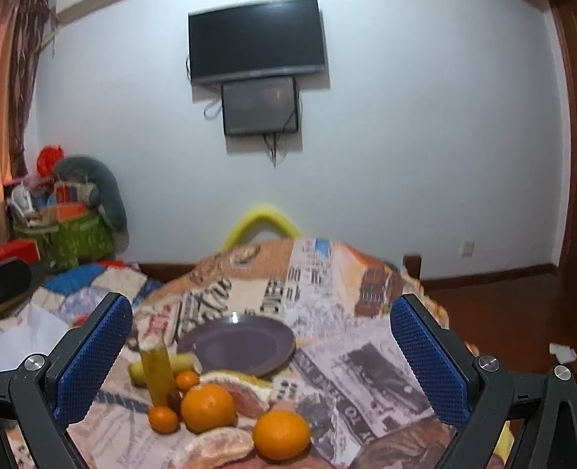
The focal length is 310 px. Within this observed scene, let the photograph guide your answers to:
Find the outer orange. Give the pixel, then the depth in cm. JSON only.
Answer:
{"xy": [282, 435], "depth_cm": 27.2}

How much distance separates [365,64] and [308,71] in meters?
0.326

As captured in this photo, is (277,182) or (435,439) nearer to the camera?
(435,439)

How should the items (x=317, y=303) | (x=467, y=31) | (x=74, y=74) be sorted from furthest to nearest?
(x=74, y=74) > (x=467, y=31) > (x=317, y=303)

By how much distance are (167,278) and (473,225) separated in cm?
170.7

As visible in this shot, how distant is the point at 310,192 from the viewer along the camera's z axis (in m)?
1.660

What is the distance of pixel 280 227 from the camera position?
5.592 feet

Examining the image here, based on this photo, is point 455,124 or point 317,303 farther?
point 455,124

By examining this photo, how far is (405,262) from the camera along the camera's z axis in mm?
1055

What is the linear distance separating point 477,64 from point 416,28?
0.434 metres

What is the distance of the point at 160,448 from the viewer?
10.50 inches

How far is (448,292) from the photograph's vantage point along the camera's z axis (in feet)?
5.655

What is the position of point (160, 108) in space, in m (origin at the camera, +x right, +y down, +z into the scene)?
(-0.729, -0.723, 1.569)

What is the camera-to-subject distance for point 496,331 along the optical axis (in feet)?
4.204

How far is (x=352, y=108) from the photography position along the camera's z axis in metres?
1.515

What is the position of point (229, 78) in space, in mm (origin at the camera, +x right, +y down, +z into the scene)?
(-294, -809, 1437)

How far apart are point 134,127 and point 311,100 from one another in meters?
1.055

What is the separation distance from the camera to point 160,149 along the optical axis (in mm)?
1635
